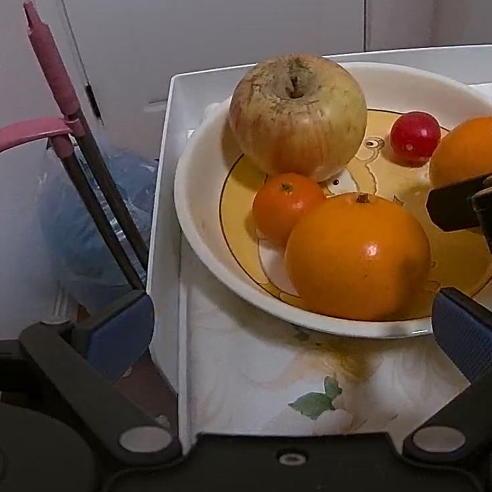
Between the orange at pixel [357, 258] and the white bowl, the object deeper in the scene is the white bowl.
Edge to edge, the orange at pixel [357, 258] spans 5.9 cm.
